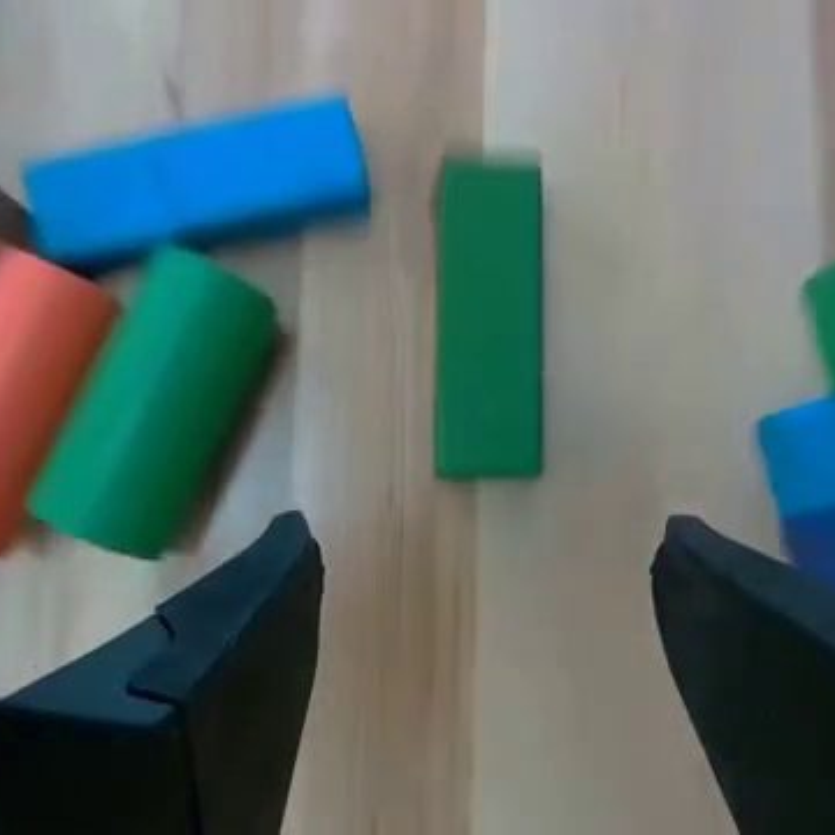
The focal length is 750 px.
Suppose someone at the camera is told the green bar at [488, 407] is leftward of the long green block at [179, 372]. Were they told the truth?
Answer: no
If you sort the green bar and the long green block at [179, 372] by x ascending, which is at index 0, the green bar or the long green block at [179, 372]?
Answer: the long green block
